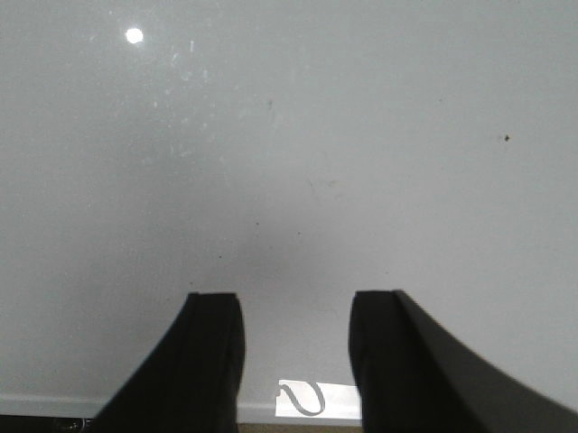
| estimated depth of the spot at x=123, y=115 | 0.266 m |
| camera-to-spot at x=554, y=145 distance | 0.286 m |
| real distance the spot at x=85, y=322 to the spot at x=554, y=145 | 0.300 m |
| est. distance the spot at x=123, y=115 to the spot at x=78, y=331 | 0.125 m |
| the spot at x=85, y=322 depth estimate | 0.243 m |
